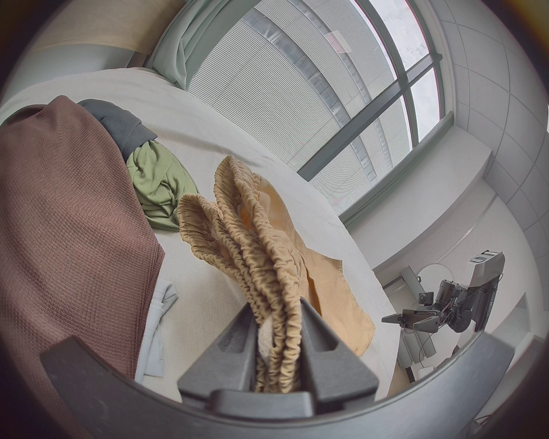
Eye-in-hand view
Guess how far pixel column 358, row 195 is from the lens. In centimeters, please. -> 191.6 centimetres
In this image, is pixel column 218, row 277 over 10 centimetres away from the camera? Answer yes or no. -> yes
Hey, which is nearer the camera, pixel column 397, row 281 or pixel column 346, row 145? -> pixel column 346, row 145
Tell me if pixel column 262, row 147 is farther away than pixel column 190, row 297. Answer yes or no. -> yes
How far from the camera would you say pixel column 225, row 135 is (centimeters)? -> 52.0 centimetres
